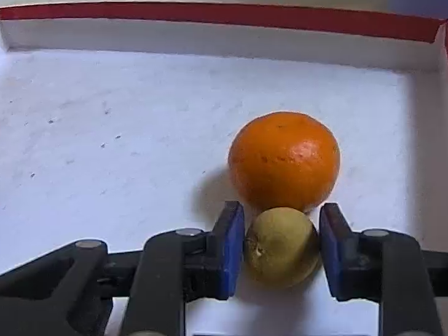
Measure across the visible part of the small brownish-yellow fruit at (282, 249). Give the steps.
Physical span ≈ 2.4 cm
Opposite edges: (282, 207), (282, 287)
Span in pixels = 287 - 207 = 80 px
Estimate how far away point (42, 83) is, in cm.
27.5
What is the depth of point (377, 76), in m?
0.257
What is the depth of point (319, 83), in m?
0.255
